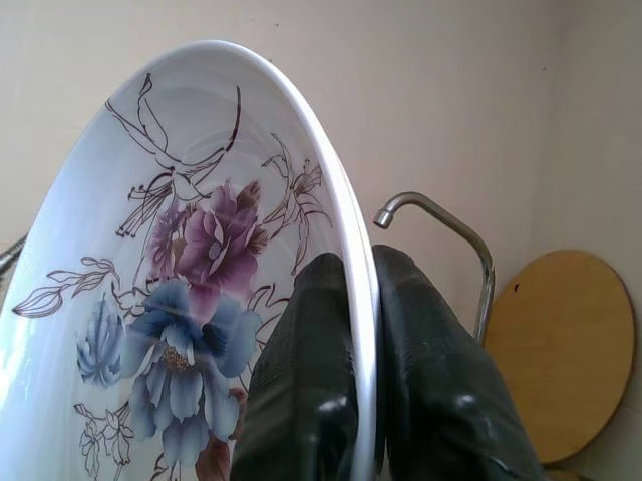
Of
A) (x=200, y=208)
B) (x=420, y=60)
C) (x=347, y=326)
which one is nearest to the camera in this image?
(x=347, y=326)

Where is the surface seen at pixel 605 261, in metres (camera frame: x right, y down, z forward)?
(0.360, 0.032, 0.513)

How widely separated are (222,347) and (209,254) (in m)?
0.036

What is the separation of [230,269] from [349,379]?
3.68 inches

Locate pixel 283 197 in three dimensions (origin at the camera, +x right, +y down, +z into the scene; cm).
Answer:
(-1.2, -1.2, 12.7)

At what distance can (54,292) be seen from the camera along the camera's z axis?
0.189m

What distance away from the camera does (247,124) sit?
0.138 m

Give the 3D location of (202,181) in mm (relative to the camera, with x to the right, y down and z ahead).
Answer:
(-47, -22, 162)

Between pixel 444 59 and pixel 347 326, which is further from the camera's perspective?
pixel 444 59

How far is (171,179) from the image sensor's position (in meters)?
0.172

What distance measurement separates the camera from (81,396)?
6.83 inches

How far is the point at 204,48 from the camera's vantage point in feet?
0.432

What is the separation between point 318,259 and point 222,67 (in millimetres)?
86

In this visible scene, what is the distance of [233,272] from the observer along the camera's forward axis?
14.1 cm

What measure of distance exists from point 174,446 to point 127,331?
0.056 metres

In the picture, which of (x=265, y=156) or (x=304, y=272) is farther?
(x=265, y=156)

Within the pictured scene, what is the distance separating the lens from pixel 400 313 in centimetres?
6.4

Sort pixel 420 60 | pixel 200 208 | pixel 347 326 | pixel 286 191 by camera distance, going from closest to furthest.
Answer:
pixel 347 326, pixel 286 191, pixel 200 208, pixel 420 60

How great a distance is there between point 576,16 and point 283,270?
1022 mm

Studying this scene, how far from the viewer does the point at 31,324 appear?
0.186 m

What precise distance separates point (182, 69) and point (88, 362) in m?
0.131

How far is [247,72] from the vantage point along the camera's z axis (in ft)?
0.404

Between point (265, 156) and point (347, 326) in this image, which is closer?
point (347, 326)
